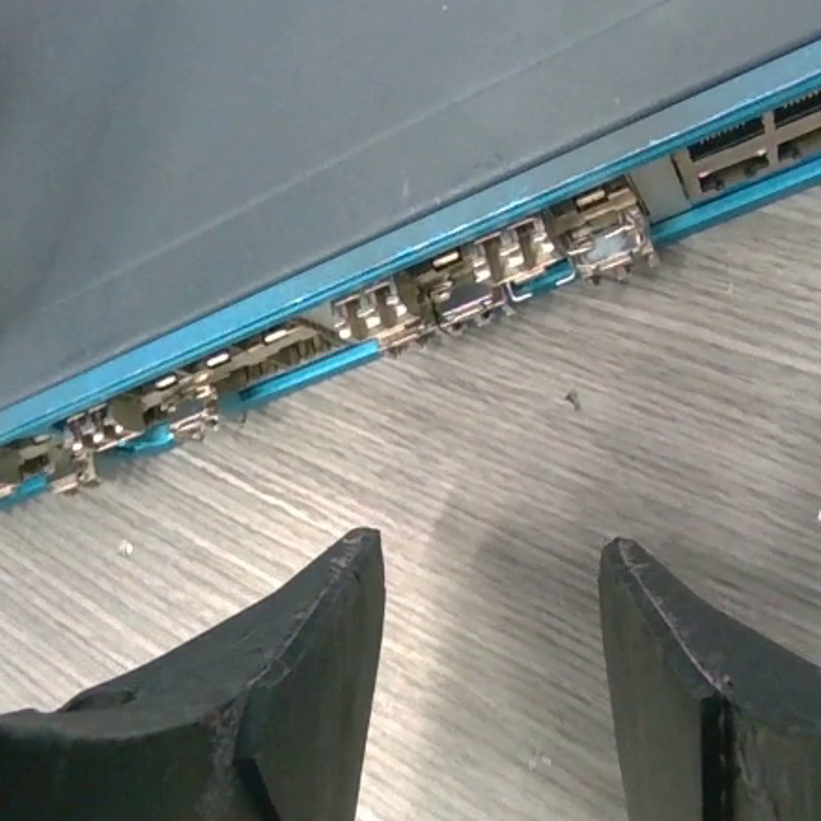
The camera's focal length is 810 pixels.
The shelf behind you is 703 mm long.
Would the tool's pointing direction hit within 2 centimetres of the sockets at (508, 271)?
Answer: No
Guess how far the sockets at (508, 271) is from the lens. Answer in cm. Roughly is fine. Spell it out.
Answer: Fourteen centimetres
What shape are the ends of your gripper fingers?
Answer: They taper to narrow, blunt tips.
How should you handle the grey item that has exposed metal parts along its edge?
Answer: Hold it gently by its solid surfaces and avoid pressing on or bending the exposed metal parts.
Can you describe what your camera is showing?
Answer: Two dark gripper fingers are open above a grey, streaked surface, near a grey item with a blue edge and a row of shiny metal fittings.
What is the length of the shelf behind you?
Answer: 703 mm
